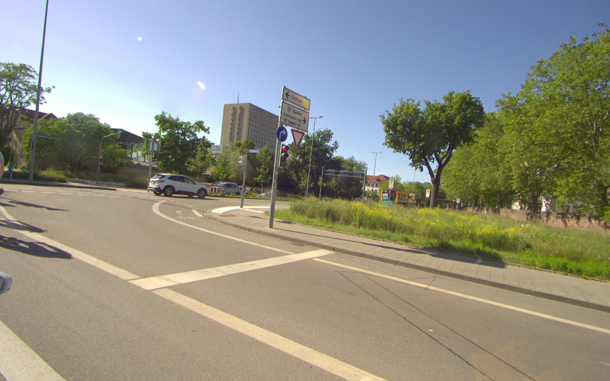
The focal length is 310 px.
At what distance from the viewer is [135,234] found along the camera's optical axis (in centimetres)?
828

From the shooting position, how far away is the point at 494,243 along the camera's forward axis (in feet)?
37.9

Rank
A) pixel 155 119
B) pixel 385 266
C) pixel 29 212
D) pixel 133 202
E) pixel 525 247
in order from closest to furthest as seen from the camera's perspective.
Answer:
pixel 385 266, pixel 29 212, pixel 525 247, pixel 133 202, pixel 155 119

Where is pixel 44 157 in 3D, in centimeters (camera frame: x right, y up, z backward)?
(-3127, 477, -3735)

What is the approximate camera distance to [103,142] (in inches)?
1512

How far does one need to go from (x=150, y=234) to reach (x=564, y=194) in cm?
3438

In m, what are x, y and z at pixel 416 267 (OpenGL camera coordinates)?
(2.94, -1.78, -8.41)

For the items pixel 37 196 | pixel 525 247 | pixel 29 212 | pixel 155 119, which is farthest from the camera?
pixel 155 119

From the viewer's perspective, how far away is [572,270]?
29.8 ft

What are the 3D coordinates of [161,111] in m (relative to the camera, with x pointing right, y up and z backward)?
(-23.39, 13.58, -50.62)

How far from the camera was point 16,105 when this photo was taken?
5346 centimetres

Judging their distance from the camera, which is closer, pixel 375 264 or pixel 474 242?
pixel 375 264

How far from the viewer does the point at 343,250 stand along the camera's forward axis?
9.51 m

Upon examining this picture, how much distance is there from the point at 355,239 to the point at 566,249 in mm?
7030

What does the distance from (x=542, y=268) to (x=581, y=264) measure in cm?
141

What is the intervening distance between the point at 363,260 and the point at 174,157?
4844cm

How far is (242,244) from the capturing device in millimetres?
8868

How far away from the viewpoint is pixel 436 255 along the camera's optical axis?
32.8 feet

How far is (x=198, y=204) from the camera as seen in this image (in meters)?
18.7

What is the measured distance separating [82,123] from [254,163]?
110 ft

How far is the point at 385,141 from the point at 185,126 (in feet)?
139

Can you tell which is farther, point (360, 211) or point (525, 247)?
point (360, 211)

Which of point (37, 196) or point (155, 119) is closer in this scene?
point (37, 196)
